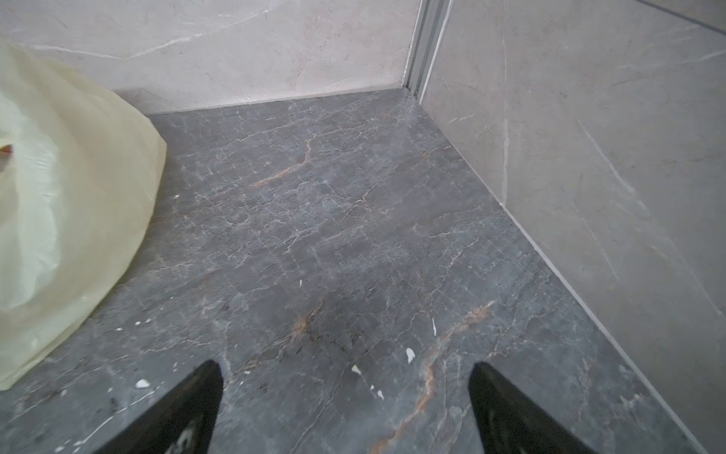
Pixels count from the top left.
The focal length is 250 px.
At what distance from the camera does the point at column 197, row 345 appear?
209 mm.

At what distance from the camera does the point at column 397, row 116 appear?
410 mm.

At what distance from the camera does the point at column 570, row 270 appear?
314 mm.

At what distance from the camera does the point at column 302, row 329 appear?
222 mm.

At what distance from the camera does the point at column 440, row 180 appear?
338 mm.

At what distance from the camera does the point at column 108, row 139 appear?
218 mm.

